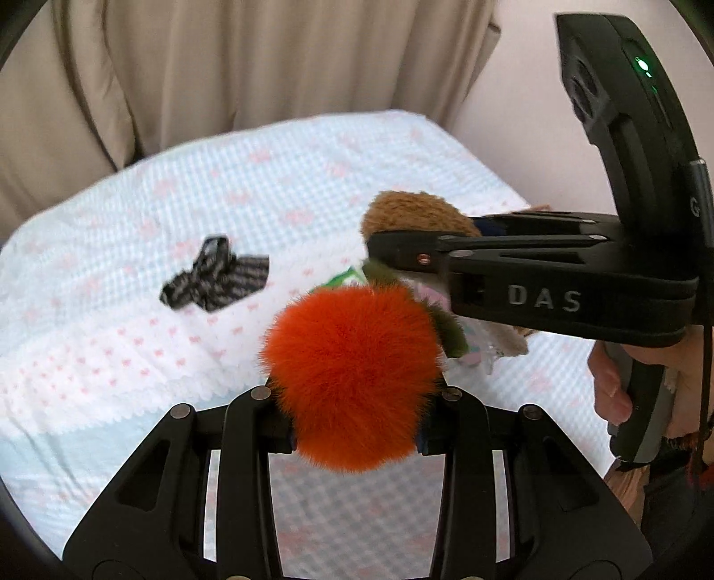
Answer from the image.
(1) Estimate the camera's range to pixel column 177, row 289. I need it in meters. No need to be exact.
Solution: about 0.30 m
(2) Depth estimate for the orange pom-pom, please. I need it in meters. No need to be exact.
Solution: about 0.07 m
(3) Compute the depth difference, pixel column 420, row 109 minus pixel column 470, row 426. I need it in meters. No need to be exact.
Solution: about 0.77 m
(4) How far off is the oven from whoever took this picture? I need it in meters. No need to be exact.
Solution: oven not visible
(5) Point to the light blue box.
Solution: no light blue box visible
